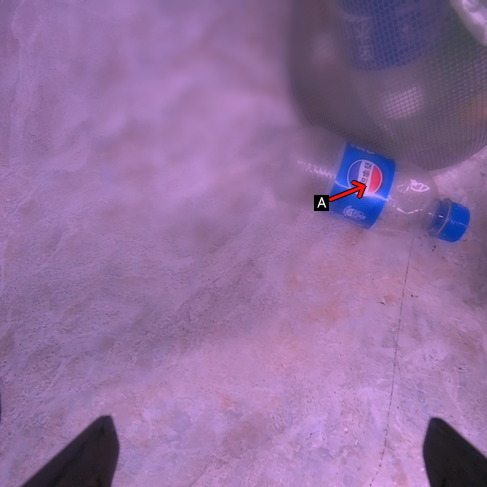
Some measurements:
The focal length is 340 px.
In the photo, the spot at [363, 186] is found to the right of the gripper.
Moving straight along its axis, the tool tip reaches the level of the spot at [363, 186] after 18cm.
